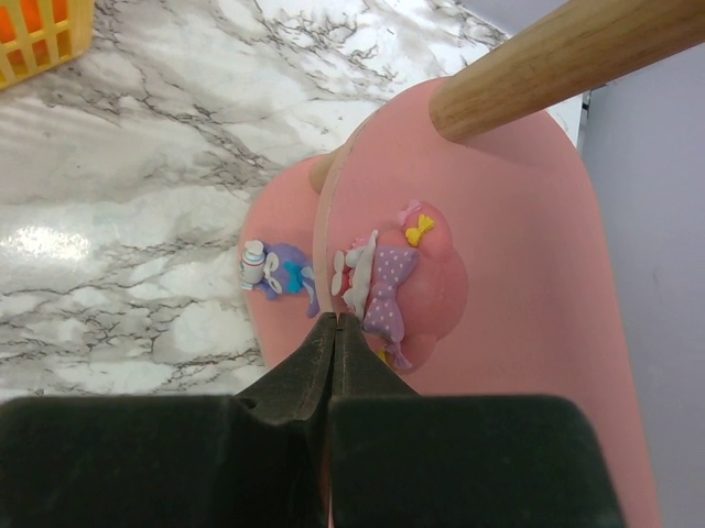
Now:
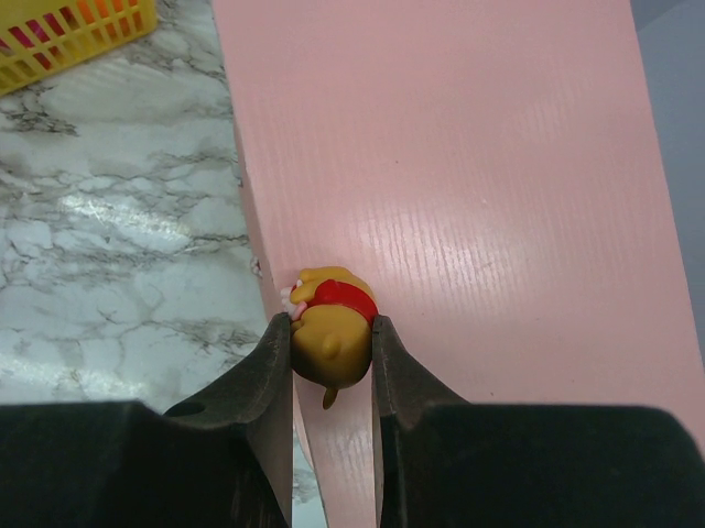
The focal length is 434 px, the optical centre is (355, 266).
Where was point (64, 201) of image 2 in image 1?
out of view
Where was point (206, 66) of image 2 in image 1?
[173, 107]
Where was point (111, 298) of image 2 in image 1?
hidden
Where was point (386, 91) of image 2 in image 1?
out of view
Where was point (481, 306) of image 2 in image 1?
out of view
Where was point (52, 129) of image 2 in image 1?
out of view
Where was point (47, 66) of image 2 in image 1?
out of view
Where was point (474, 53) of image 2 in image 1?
out of view
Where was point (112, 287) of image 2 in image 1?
hidden
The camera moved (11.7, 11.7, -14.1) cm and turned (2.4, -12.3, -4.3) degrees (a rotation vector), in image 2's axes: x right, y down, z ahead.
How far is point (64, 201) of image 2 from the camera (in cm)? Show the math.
In image 1: out of view, so can't triangulate
Depth: about 46.6 cm
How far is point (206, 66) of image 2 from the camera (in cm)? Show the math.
In image 1: (173, 107)
Lens distortion: small
With the camera's turn undone = (173, 107) rotated by (-2.4, 12.3, 4.3) degrees = (287, 127)
Disparity in x = 287 - 206 = 81 px
Pixels from centre = 287 - 355 = -68 px
Depth = (focal length * move right - pixels from centre * move ahead) / disparity = (434 * 11.7 - (-68) * (-14.1)) / 81 = (5077.8 - 958.8) / 81 = 4119 / 81 = 50.9 cm
